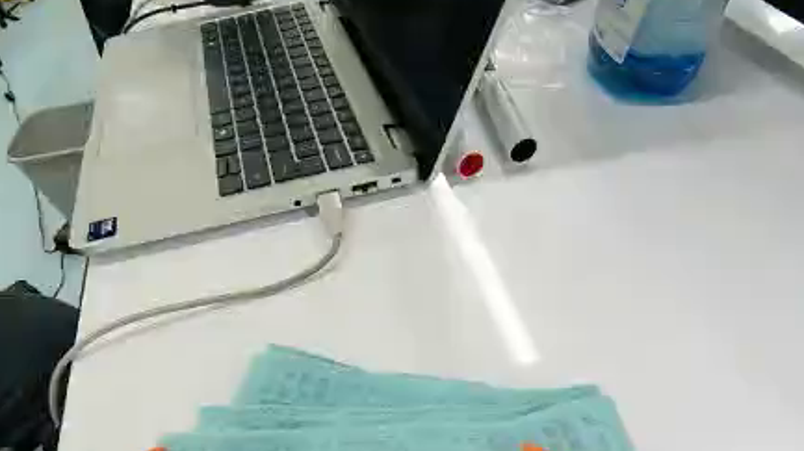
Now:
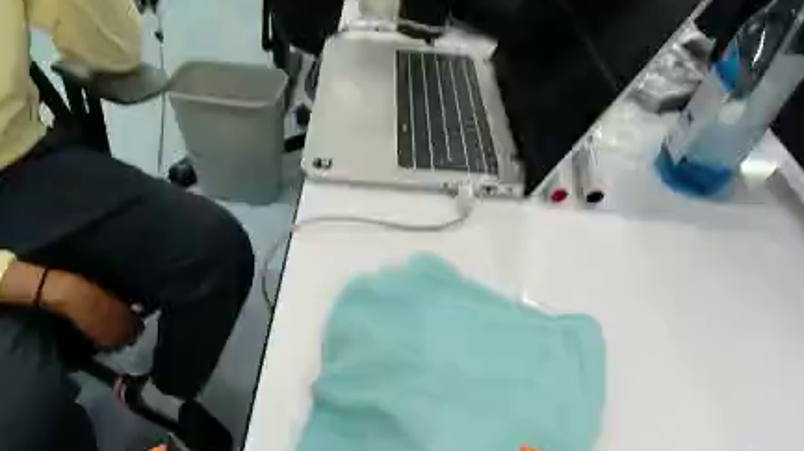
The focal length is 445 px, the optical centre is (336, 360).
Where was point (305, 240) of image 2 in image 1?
[92, 368]
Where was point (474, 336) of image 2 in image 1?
out of view
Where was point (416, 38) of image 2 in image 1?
[228, 4]
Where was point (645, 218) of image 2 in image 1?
[599, 158]
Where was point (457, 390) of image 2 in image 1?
out of view
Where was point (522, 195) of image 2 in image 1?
[417, 182]
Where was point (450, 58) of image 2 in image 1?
[274, 16]
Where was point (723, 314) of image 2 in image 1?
[782, 283]
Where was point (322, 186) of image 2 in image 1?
[108, 266]
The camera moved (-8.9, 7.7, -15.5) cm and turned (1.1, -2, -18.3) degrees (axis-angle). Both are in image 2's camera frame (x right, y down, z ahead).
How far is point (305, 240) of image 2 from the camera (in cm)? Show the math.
Same point in image 1: (92, 368)
Lens distortion: small
Corrected for the turn = (92, 368) rotated by (-1.1, 2, 18.3) degrees = (120, 303)
Shift in x = 120 - 305 = -185 px
Pixels from centre = 120 - 336 = -216 px
Depth = (focal length * move right - pixels from centre * move ahead) / shift = (445 * (-8.9) - (-216) * (-15.5)) / (-185) = (-3960.5 - 3348) / (-185) = -7308.5 / (-185) = 39.5 cm
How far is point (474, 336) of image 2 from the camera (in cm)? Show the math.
Same point in image 1: out of view, so can't triangulate
Depth: about 31.4 cm
